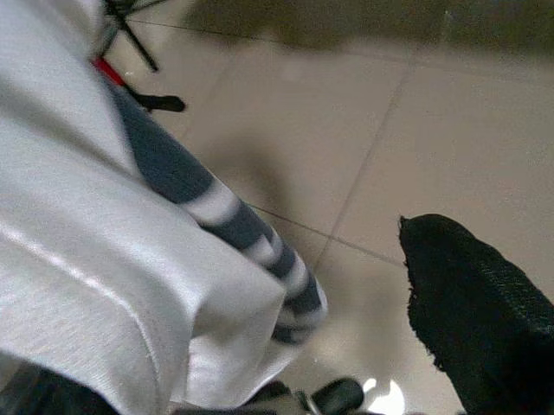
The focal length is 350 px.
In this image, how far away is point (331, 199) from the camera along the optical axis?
0.860 m

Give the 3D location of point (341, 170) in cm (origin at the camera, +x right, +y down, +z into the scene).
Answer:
(16.6, -7.9, 87.9)

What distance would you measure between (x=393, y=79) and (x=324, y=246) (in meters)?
0.493

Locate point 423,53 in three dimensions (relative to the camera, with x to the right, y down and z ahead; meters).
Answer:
(0.403, -0.405, 0.937)

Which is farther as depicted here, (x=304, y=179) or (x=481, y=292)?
(x=304, y=179)

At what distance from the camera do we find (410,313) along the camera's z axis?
0.096 meters

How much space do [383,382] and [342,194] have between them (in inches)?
16.53

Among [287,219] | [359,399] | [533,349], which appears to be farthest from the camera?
[287,219]

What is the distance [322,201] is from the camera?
866mm

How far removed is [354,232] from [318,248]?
0.094 metres

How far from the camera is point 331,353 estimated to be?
714mm

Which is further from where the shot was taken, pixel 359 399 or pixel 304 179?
pixel 304 179

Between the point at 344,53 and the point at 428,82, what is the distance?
0.256m

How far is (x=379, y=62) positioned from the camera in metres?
0.958

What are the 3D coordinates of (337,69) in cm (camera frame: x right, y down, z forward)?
(17.5, -37.9, 98.9)

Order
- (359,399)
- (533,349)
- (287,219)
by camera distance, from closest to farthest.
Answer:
(533,349) < (359,399) < (287,219)

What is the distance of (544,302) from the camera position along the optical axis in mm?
62

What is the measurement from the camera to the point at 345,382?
0.674m

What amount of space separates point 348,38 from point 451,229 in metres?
1.068

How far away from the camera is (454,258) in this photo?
0.075 metres

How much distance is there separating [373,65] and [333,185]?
37.4 centimetres

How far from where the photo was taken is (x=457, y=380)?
0.076 metres

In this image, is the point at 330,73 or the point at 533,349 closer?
the point at 533,349
